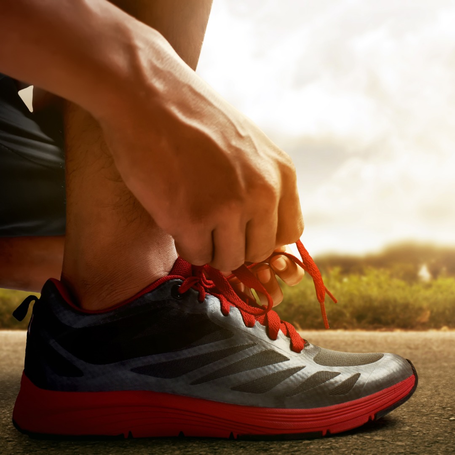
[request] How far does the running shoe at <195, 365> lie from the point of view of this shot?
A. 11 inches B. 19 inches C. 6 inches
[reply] B
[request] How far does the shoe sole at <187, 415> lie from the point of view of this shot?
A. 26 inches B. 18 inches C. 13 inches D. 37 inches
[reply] B
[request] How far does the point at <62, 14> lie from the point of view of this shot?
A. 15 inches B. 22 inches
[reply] A
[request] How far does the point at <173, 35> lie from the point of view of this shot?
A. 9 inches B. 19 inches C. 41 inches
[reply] B
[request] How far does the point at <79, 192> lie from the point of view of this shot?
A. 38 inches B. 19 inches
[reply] B
